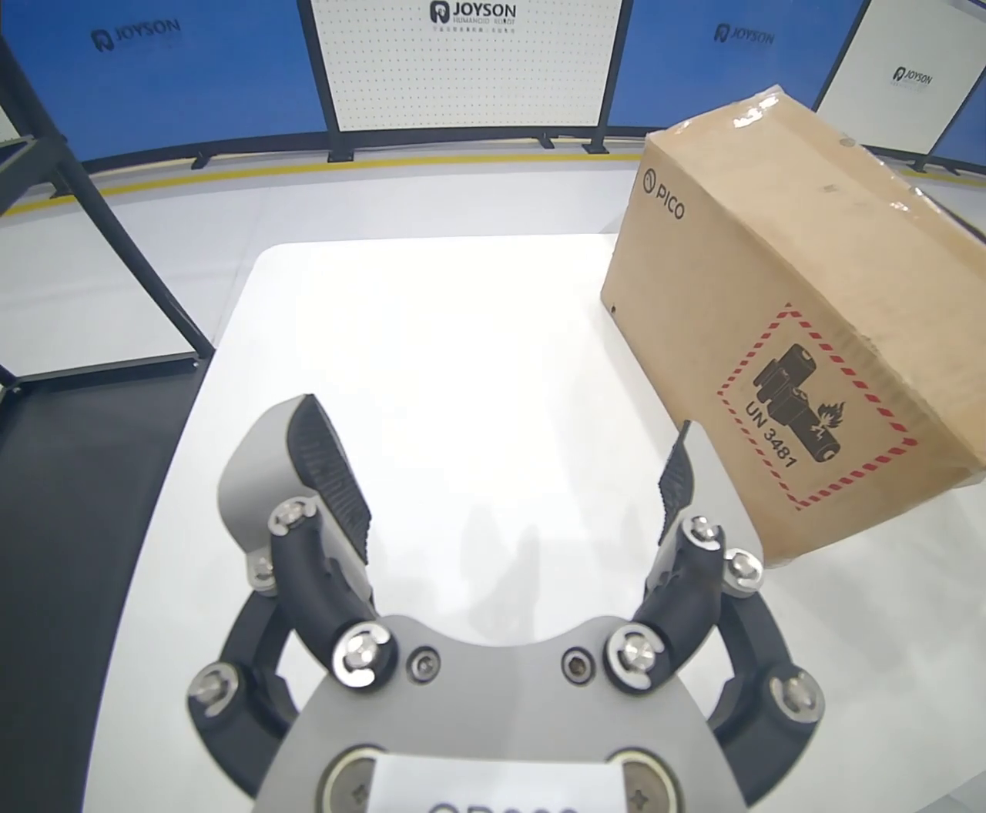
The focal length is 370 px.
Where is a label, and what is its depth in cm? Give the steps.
Pixel: (809, 416)
Edges: (750, 346), (860, 479)
Apparent size = sqrt((860 - 750)^2 + (479 - 346)^2) = 173 px
True size ≈ 9.6 cm
Distance = focal length * true size / apparent size = 370 * 9.6 / 173 = 20.5 cm
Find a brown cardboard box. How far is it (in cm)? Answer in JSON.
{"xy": [792, 297], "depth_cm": 20.0}
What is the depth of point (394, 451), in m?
0.30
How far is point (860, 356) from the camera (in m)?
0.17
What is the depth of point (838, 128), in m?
2.25
